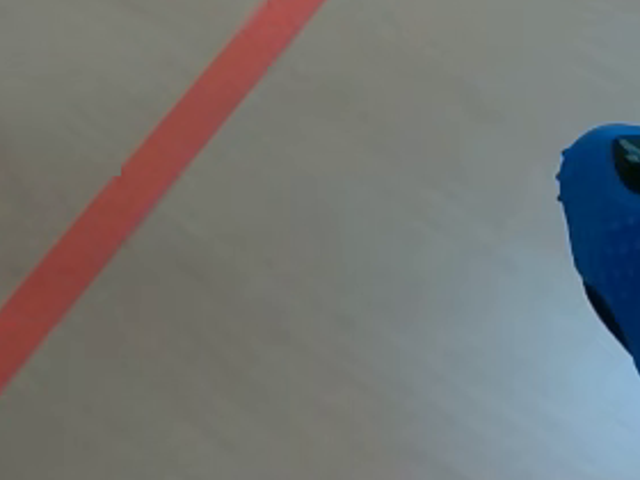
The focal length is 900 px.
Input: The surface at x=245, y=172 is how far from the camera (m)? A rough figure will do. Format: JSON
Output: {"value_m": 0.33}
Input: Depth-wise, the surface at x=323, y=154 or the surface at x=597, y=204: which comes first? Format: JSON
Output: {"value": "surface at x=597, y=204"}
Input: Find the real distance, not the image one, between the surface at x=382, y=154 and the surface at x=593, y=190. Report lengths in m. A rough figure will do. Format: JSON
Output: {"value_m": 0.23}
Input: Please report the distance between the lens and the surface at x=593, y=190. Report lengths in m. A rough figure will do. Format: JSON
Output: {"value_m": 0.10}
Input: How far back from the lens is the surface at x=229, y=60 (m)? A rough figure will do. Format: JSON
Output: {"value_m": 0.35}
Input: Compute the depth of the surface at x=382, y=154 in camera coordinates. Report lengths in m. A rough figure will do. Format: JSON
Output: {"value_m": 0.33}
Input: What's the distance between the surface at x=323, y=154 and the surface at x=245, y=172 (m)? A rough figure will do. Format: JSON
Output: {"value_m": 0.03}
